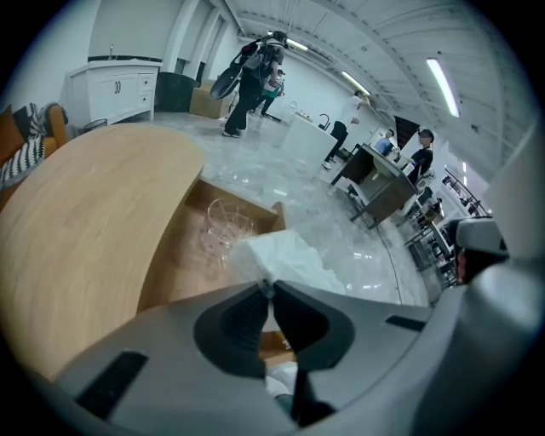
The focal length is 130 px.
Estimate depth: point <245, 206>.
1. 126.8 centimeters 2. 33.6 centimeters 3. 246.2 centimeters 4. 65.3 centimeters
2.
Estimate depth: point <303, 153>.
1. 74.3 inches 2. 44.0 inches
1.
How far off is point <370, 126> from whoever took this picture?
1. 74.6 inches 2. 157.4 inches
2.
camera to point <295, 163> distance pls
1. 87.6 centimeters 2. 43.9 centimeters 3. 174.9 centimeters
3.
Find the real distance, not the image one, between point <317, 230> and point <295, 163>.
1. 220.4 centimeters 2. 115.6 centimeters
2.
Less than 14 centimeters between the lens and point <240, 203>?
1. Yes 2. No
2.
